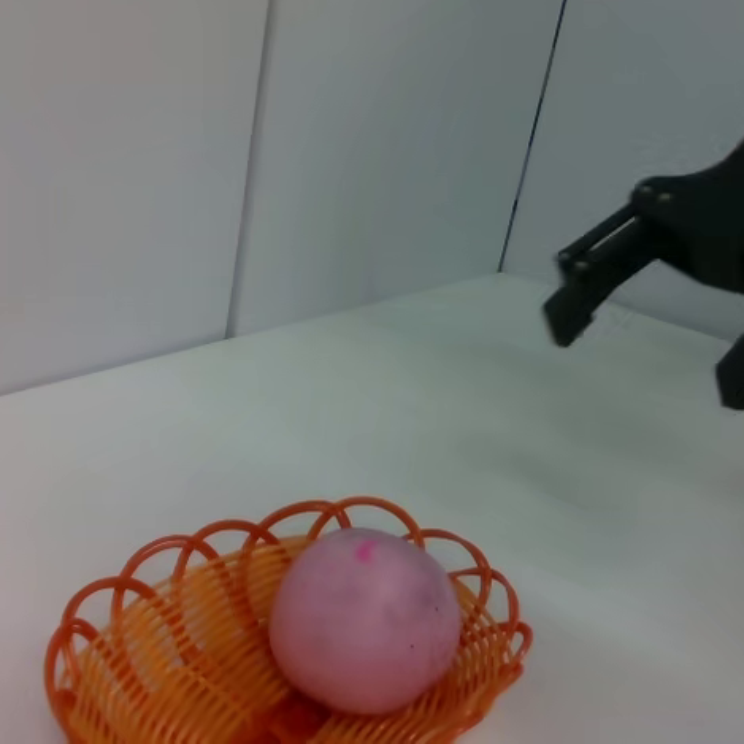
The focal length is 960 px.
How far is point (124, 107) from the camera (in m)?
0.513
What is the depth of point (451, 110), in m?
0.775
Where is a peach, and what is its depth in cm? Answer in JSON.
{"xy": [364, 622], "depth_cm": 30.4}
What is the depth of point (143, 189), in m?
0.544
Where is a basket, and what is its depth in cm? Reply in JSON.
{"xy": [111, 632], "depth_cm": 30.1}
